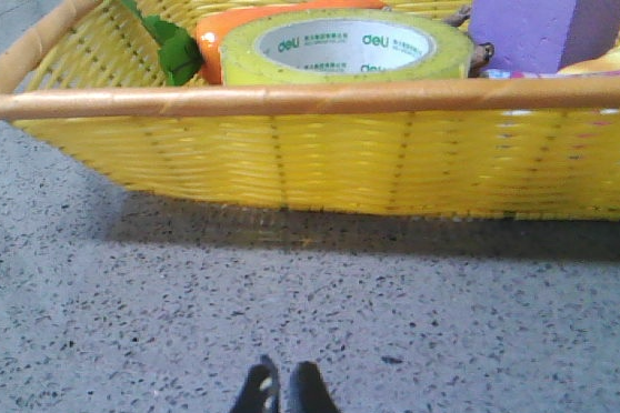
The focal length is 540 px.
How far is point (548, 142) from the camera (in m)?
0.177
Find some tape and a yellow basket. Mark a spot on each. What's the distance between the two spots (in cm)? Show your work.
Tape: pixel (320, 44), depth: about 28.3 cm
Yellow basket: pixel (522, 149), depth: about 18.1 cm
Difference across the image: about 9.4 cm
Depth difference = 28.3 - 18.1 = 10.2 cm
Straight-line distance = sqrt(difference across the image^2 + depth difference^2) = sqrt(9.4^2 + 10.2^2) = 13.9 cm
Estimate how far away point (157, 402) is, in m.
0.166
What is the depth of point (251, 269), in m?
0.213
